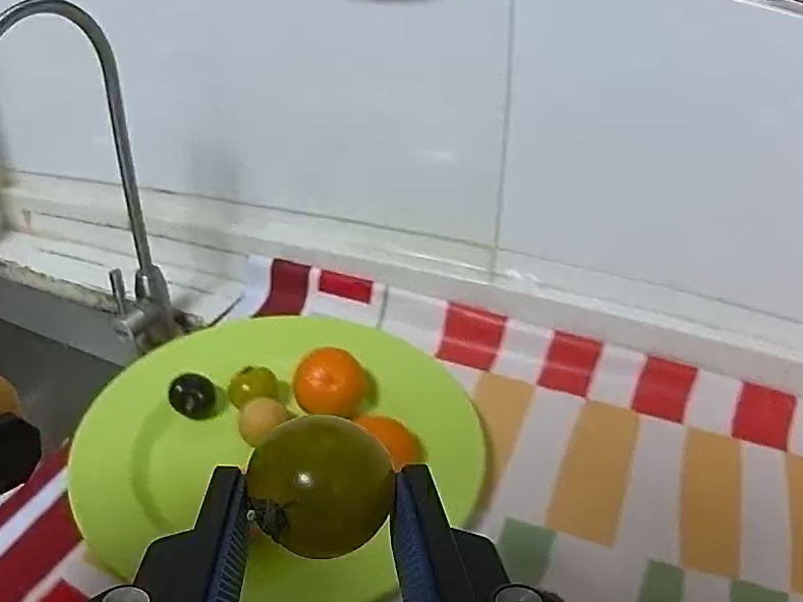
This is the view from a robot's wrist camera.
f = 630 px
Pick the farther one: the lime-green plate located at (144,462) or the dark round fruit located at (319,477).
the lime-green plate

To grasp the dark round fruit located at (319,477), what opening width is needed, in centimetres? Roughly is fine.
3cm

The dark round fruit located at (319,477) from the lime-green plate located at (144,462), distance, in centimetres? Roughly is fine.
24cm

